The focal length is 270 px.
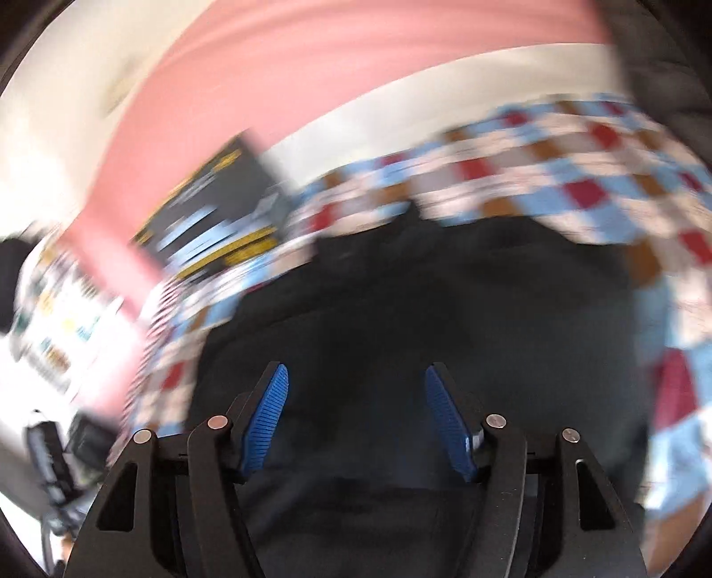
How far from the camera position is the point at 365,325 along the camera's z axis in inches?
10.87

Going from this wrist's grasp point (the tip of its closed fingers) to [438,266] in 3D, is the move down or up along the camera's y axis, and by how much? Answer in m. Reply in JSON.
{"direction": "up", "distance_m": 0.068}

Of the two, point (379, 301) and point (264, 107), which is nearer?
point (379, 301)

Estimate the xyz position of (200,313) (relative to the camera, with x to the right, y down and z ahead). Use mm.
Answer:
(-356, 36, 564)

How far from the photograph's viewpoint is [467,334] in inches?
8.66

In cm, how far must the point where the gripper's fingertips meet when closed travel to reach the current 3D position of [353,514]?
12.8

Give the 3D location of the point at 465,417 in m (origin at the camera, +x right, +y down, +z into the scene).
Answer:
(0.034, 0.036, 0.072)

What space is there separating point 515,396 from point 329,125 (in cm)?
64.2

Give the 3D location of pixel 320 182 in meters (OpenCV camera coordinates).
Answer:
(-0.081, -0.281, 0.625)

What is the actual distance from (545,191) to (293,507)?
0.489m

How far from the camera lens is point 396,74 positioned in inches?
17.27

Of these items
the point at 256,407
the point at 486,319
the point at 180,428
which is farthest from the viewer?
the point at 180,428

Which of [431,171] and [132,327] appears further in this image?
[132,327]

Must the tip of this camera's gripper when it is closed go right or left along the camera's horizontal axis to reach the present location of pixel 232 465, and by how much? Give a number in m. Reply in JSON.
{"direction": "left", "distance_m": 0.033}

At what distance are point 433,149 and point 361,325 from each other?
433 millimetres

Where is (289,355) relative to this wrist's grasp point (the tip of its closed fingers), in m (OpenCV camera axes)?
(-0.071, 0.027, 0.162)

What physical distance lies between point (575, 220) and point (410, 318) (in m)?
0.258

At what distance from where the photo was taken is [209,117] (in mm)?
531

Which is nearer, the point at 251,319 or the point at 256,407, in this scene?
the point at 256,407

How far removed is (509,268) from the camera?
22.3 centimetres

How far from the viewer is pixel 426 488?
153mm

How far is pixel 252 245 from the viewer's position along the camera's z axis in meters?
0.577

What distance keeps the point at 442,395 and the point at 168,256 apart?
30.95 inches

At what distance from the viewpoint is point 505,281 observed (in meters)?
0.221

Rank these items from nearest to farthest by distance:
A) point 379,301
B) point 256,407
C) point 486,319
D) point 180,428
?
point 256,407 → point 486,319 → point 379,301 → point 180,428

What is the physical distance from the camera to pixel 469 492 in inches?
5.38
